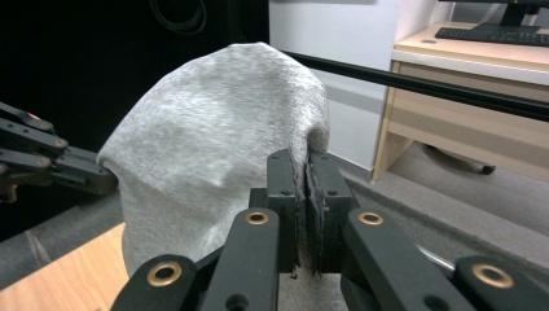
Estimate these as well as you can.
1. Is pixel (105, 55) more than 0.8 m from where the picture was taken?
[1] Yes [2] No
1
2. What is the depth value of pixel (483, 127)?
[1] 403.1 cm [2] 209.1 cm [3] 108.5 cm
3
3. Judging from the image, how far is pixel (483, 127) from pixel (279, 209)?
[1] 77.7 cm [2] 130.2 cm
2
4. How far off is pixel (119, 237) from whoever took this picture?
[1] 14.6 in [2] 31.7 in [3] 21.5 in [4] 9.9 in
3
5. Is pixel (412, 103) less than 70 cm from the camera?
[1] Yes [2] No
2
